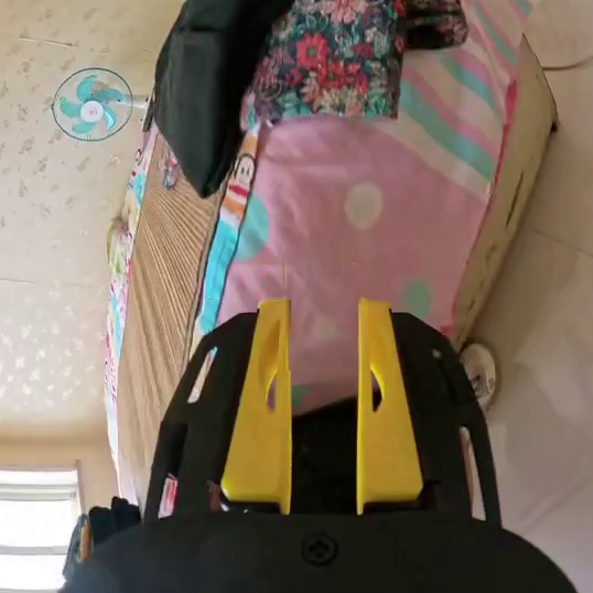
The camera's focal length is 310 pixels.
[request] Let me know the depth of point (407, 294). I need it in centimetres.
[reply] Its depth is about 39.6cm.
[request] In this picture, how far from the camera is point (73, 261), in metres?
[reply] Depth: 1.610m.
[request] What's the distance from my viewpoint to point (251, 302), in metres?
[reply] Around 0.307m.
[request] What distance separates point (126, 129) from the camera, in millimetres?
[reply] 1443mm, roughly.
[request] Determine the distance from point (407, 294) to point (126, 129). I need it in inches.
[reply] Close to 69.7in.
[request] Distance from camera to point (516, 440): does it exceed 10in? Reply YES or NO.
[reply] YES
